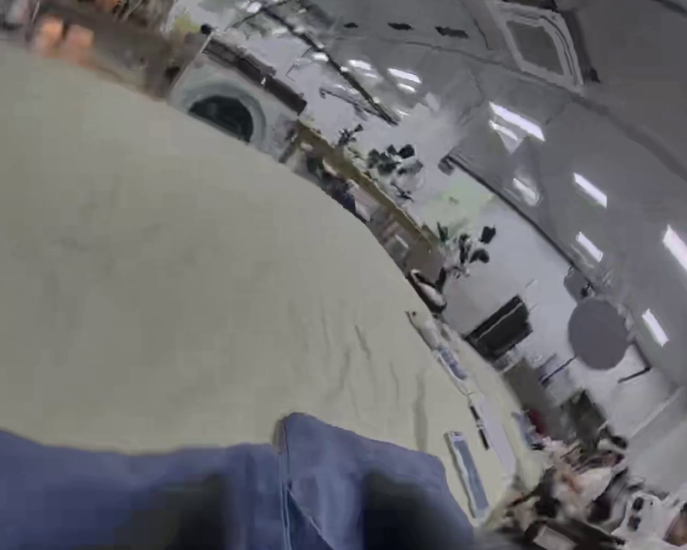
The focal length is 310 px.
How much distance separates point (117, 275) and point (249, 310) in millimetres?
141

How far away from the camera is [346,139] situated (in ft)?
21.828

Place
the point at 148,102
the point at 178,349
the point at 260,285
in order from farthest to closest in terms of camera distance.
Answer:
the point at 148,102, the point at 260,285, the point at 178,349

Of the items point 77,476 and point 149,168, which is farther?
point 149,168

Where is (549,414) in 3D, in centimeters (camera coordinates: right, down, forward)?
(215.7, 126.2, 257.8)

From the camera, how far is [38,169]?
20.7 centimetres

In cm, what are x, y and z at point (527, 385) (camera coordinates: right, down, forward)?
(203.4, 107.9, 292.7)

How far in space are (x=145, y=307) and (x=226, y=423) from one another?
110mm

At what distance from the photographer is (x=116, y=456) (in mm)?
113

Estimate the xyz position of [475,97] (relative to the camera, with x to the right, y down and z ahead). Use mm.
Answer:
(3151, -4176, 6366)

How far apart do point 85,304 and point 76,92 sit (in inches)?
21.75

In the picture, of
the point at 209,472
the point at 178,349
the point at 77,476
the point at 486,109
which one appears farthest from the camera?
the point at 486,109

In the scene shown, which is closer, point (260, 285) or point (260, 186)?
point (260, 285)

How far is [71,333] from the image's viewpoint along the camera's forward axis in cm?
14.3

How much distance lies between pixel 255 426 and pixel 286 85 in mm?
1541

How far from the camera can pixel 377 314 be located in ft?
2.048

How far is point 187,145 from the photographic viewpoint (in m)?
0.564

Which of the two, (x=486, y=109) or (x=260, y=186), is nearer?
(x=260, y=186)

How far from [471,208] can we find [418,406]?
5.251 metres

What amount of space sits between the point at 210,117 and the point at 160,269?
4.527 feet

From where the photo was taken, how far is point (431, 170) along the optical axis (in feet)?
23.609

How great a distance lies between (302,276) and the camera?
18.88 inches

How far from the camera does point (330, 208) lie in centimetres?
111.3
